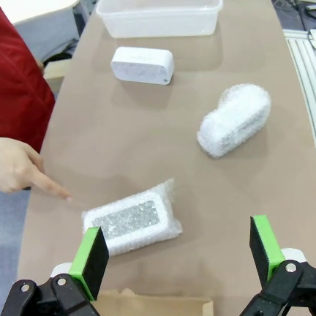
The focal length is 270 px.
**Question:** Please, the length of the bare white clock located at (143, 65)?
**Answer:** It measures roughly 0.139 m.

**Question:** Estimate depth: the bare white clock located at (143, 65).
**Answer:** I'd estimate 0.553 m.

